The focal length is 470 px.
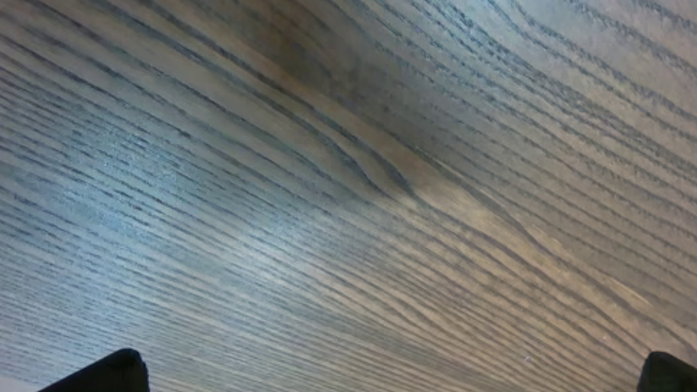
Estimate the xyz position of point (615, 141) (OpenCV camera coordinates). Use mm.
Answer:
(91, -19, 153)

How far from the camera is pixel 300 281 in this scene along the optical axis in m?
0.173

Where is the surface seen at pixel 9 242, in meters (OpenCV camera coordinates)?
(-0.105, 0.015, 0.154)

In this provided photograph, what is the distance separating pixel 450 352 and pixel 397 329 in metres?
0.031

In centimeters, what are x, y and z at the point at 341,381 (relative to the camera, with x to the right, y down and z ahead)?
(-0.3, 8.2, 20.5)

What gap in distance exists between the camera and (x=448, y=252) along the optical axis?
0.172m

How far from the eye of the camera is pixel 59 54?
0.126m

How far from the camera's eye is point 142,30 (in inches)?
4.91

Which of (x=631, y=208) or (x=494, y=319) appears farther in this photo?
(x=494, y=319)

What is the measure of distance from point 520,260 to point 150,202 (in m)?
0.133

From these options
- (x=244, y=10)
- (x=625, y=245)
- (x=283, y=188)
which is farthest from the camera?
(x=625, y=245)

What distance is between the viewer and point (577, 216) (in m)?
0.169

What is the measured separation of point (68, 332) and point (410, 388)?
0.141m

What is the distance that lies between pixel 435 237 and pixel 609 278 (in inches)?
3.30

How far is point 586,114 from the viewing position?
0.483ft

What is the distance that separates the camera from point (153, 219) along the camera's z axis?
154 millimetres

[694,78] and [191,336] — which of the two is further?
[191,336]

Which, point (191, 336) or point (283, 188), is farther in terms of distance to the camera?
point (191, 336)

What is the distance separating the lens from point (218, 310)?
177 millimetres

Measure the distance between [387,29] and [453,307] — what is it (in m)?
0.113

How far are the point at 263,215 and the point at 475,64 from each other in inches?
3.22

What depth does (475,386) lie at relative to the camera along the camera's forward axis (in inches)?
8.59

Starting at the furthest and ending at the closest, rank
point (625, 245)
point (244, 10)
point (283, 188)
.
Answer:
point (625, 245)
point (283, 188)
point (244, 10)
